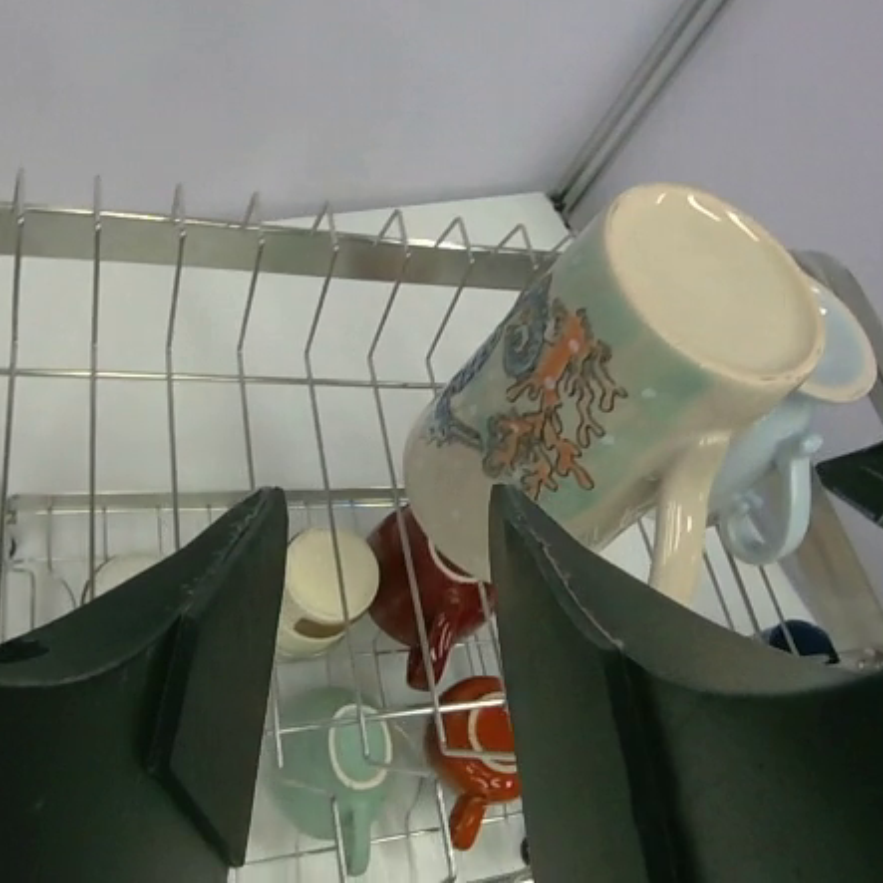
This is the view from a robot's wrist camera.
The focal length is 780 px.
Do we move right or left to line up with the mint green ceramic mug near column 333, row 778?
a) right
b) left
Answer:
b) left
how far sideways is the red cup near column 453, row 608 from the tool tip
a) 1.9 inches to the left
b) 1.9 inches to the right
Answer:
b) 1.9 inches to the right
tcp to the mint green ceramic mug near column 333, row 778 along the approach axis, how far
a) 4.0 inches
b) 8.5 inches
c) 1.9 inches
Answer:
c) 1.9 inches
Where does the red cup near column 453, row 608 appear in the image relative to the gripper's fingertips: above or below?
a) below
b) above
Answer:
a) below
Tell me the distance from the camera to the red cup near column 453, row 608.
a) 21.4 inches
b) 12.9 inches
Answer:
a) 21.4 inches
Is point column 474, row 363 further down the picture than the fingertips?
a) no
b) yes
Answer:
a) no
